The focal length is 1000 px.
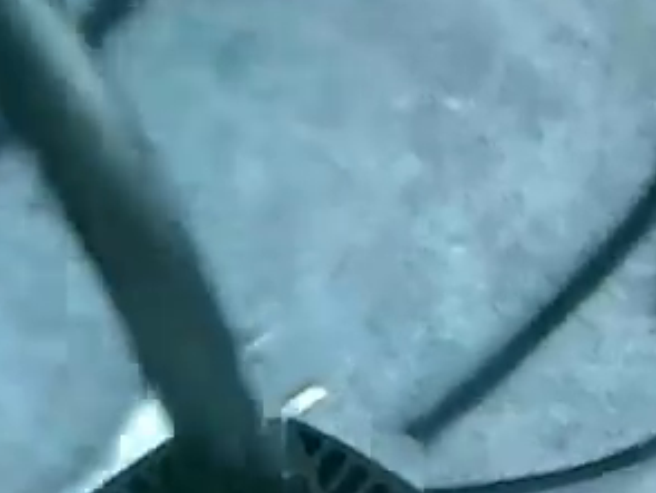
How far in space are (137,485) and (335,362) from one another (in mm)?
67

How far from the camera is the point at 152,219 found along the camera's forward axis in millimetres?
85

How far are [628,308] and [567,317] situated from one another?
11 millimetres

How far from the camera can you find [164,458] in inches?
4.42

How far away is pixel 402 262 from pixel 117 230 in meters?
0.091

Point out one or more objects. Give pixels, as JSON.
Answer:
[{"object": "black cable", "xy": [25, 54]}]

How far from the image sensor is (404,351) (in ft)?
0.564

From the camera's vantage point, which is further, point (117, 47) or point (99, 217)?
point (117, 47)

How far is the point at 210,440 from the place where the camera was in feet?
0.334

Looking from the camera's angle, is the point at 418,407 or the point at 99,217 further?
the point at 418,407

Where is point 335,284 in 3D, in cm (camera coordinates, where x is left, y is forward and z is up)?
(-0.1, 17.0, -0.6)

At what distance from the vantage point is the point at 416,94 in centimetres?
16.8

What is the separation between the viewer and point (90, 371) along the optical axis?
0.555 ft

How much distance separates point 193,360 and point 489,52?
94mm

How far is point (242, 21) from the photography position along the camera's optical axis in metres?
0.166

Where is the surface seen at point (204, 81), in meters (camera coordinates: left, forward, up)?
(0.020, 0.166, 0.027)

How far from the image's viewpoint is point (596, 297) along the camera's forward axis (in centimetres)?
17.3

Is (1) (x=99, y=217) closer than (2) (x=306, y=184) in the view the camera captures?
Yes
